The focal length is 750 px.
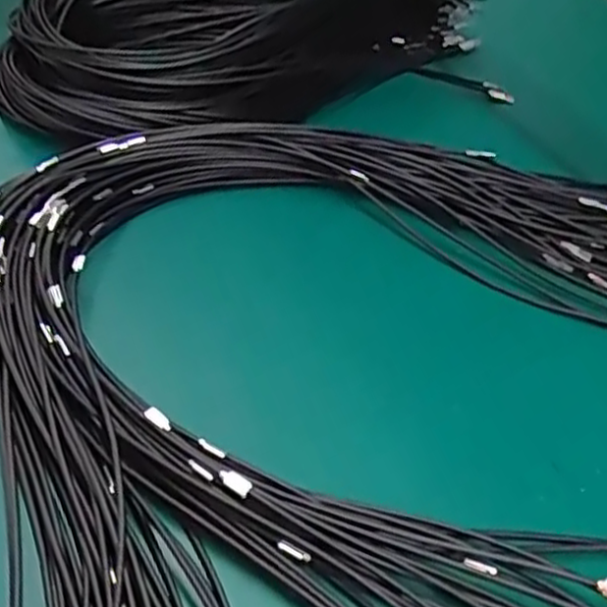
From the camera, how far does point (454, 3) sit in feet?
2.52

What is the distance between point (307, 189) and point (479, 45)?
1.110 feet

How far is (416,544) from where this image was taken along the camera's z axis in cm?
38.6

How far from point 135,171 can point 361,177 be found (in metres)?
0.17

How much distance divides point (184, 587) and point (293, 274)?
0.794 feet

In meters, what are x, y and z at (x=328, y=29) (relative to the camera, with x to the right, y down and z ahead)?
(0.022, -0.244, 0.661)

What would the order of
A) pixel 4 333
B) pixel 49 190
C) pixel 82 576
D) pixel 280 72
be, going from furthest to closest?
pixel 280 72 → pixel 49 190 → pixel 4 333 → pixel 82 576

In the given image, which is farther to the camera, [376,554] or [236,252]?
[236,252]

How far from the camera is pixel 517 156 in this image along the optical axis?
0.73 m

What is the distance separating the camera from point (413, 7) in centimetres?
74.0

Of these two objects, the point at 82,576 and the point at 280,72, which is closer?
the point at 82,576

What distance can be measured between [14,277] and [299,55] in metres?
0.32

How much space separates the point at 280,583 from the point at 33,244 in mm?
265

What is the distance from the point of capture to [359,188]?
1.921 ft

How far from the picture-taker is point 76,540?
37.1cm

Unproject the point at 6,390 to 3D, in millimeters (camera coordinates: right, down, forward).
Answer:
(-167, 49, 422)

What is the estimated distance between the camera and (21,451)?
1.337 feet

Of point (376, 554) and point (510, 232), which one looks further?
point (510, 232)

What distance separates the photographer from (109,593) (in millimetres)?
338

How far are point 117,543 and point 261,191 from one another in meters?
0.32

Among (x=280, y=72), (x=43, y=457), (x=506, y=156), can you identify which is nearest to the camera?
(x=43, y=457)

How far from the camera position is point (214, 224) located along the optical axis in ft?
1.85

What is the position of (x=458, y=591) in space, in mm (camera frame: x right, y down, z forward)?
(76, 142, 375)
